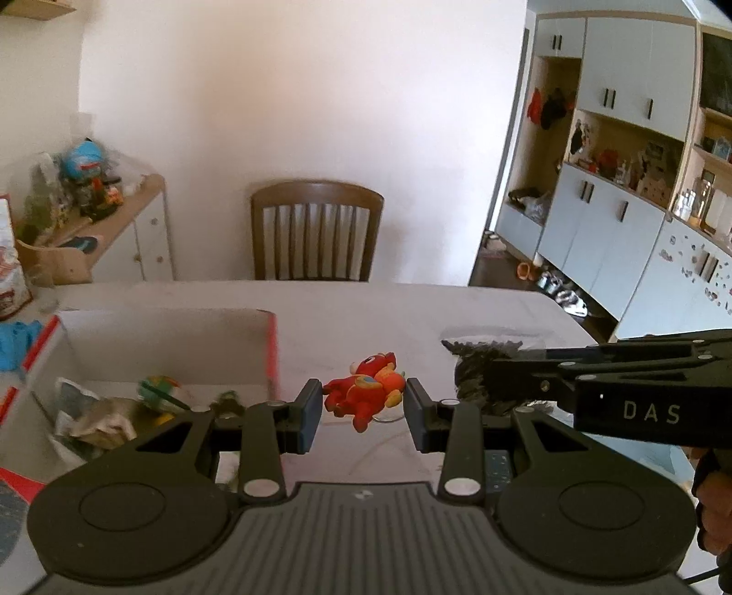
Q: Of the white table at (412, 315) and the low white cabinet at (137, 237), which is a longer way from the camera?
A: the low white cabinet
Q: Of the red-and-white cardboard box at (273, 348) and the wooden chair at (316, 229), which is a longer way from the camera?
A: the wooden chair
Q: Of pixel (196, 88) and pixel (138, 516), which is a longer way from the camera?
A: pixel (196, 88)
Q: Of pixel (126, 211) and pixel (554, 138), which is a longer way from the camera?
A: pixel (554, 138)
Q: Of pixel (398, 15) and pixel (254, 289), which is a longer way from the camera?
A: pixel (398, 15)
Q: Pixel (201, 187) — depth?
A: 1043 millimetres
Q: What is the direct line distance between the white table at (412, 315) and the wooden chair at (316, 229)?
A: 718 millimetres
